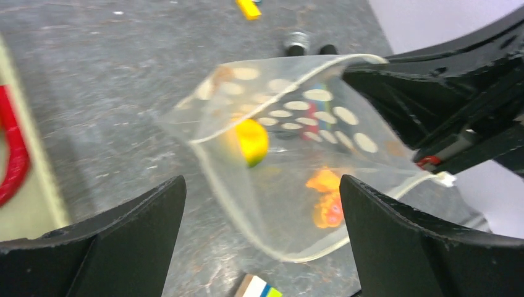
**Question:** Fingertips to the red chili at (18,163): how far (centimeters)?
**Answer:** Around 31.5 cm to the red chili at (18,163).

